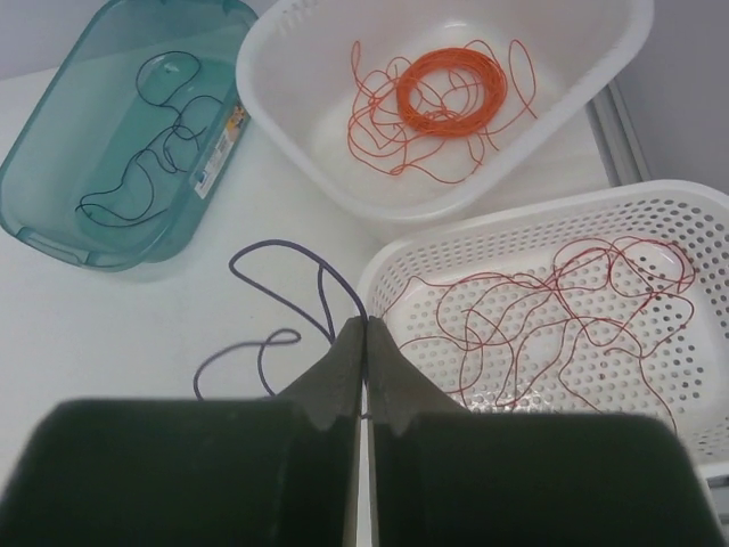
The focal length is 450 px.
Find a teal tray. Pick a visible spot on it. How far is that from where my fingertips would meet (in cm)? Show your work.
Where the fingertips would meet: at (361, 331), depth ≈ 14.9 cm
Teal tray: at (115, 164), depth ≈ 60.1 cm
Ahead = object depth − fingertip depth = 60.1 − 14.9 = 45.2 cm
Right of the fingertips ≈ -34.0 cm
Down from the fingertips ≈ -17.4 cm
Total distance = √(ahead² + right² + down²) = √(45.2² + (-34.0)² + (-17.4)²) = 59.2 cm
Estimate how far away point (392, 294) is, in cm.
46.8
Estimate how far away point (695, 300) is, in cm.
43.3
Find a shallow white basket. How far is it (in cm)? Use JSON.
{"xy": [297, 88], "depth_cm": 49.4}
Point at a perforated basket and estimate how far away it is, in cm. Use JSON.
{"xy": [685, 384], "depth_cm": 42.1}
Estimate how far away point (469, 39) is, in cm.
56.6
